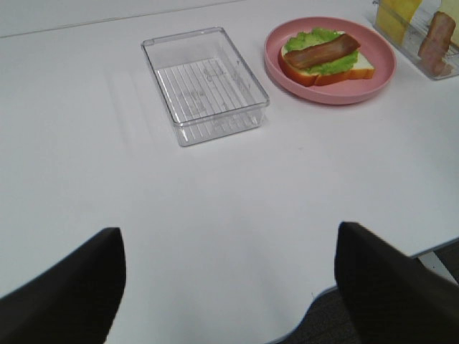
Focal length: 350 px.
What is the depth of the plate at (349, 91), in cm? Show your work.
Actual span ≈ 20.7 cm
Edges: (265, 60), (395, 60)
Span in pixels = 395 - 265 = 130 px
Depth = focal length * actual span / span in pixels = 350 * 20.7 / 130 = 55.7 cm
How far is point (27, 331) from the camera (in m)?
0.065
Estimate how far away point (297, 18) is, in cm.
62.9
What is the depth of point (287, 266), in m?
0.374
